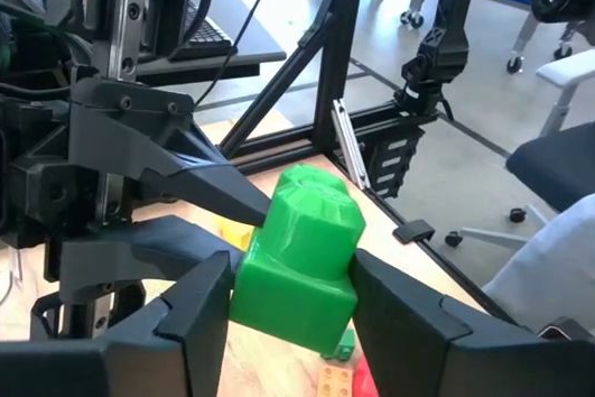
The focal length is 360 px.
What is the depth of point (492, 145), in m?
2.160
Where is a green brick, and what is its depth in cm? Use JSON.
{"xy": [296, 262], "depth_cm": 9.4}
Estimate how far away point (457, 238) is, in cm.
156.6
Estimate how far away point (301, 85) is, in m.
2.798
